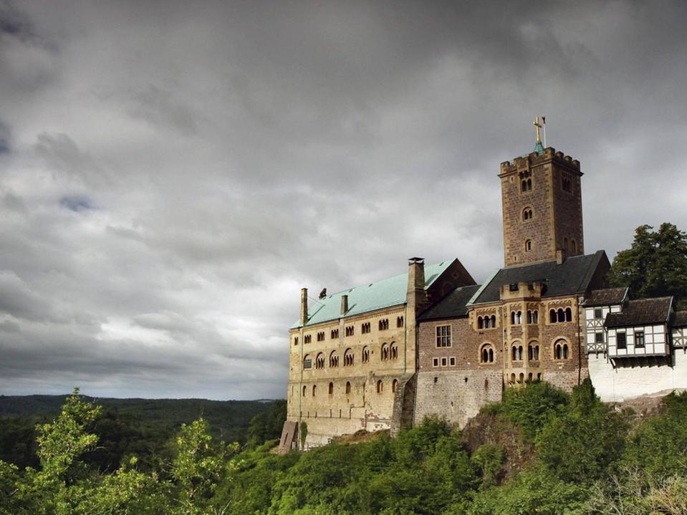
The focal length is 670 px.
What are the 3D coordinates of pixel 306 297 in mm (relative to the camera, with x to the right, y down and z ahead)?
(-4021, 4390, 74079)

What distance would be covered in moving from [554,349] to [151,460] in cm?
4582

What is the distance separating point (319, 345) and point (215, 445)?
34.1 meters

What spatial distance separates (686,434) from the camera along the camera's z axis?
33.0 metres

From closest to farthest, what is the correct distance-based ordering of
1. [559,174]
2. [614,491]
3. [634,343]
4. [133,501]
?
[133,501] < [614,491] < [634,343] < [559,174]

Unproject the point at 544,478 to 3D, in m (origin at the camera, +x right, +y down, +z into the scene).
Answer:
(10.58, 11.68, 34.88)

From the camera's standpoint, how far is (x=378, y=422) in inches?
2236

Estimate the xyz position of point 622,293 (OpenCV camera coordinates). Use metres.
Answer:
(18.05, 2.32, 42.39)

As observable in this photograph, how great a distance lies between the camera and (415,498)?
39.7 meters

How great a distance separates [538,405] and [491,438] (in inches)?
160

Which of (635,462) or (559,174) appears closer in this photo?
(635,462)

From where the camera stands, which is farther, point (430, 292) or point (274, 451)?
point (274, 451)

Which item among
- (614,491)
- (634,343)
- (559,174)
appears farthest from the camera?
(559,174)

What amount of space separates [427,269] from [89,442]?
3861 centimetres

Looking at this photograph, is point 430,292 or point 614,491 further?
point 430,292

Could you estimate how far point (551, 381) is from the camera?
44634mm

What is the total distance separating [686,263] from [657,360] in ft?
33.7

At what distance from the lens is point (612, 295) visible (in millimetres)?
42705

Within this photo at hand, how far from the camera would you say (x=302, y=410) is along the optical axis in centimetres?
6989

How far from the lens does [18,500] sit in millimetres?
25842

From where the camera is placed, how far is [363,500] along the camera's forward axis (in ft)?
132

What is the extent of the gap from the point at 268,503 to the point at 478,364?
18.0m

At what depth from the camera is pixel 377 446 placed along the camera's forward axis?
49539 millimetres
